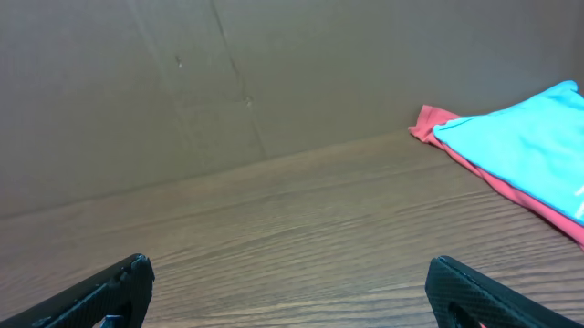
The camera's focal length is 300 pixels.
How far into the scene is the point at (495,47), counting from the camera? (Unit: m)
The depth is 0.540 metres.
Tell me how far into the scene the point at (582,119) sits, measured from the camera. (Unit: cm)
Roughly 41.5 centimetres.
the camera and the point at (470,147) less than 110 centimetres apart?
Yep
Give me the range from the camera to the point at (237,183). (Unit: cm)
Its depth is about 58.5 centimetres.
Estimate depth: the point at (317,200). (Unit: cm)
It's 45.8 centimetres away.
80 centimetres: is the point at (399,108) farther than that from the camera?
Nope
